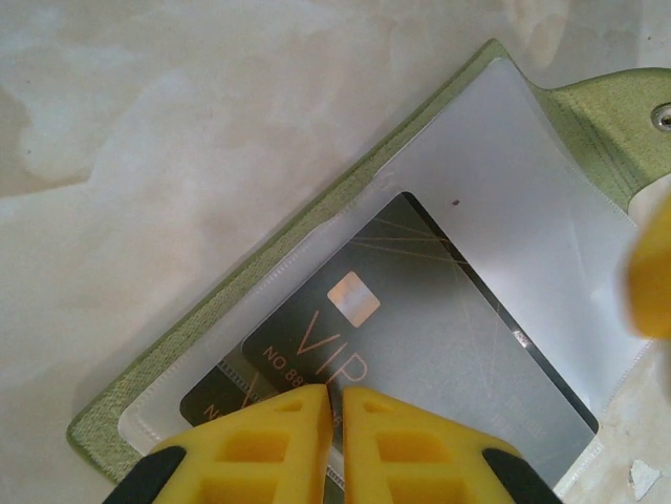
Input: Relative to my gripper, is the card holder at <587, 105> on the left or the right?
Output: right
Input: Is the gripper lined up with the grey credit card at <419, 326> to within 0.05 metres?
Output: yes
Input: Along the approach axis, how far is the card holder at <587, 105> ahead of the jaws (m)?
Output: 0.076 metres
Input: Does the TCP fall short of the grey credit card at <419, 326> after 0.03 metres along its heading?
Output: no
Input: Before grasping, in my camera's picture, do I need to go up or down to point straight at the card holder at <587, 105>?
Output: up
